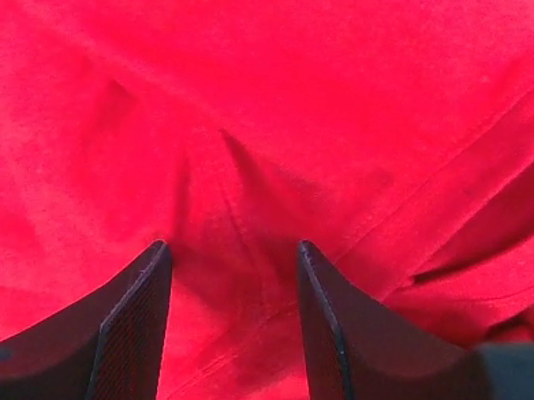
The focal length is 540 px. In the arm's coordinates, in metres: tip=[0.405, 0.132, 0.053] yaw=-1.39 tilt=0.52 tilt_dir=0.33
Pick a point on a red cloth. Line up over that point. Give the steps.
Red cloth: pixel (82, 56)
Spot straight below the gripper: (235, 234)
Error right in the image: about -0.043 m
Error up in the image: about 0.052 m
Image right, in the arm's axes = (cos(yaw), sin(yaw)) = (cos(-1.39), sin(-1.39)) = (0.180, -0.984)
Image up, in the arm's axes = (-sin(yaw), cos(yaw)) = (0.984, 0.180)
Move = error right * image right + error up * image up = -0.043 * (0.180, -0.984) + 0.052 * (0.984, 0.180) = (0.043, 0.052) m
New position = tip + move = (0.405, 0.132) + (0.043, 0.052) = (0.448, 0.184) m
Distance to move = sqrt(0.043^2 + 0.052^2) = 0.067 m
Already lined up (within 0.02 m)? 0.067 >= 0.02, so no
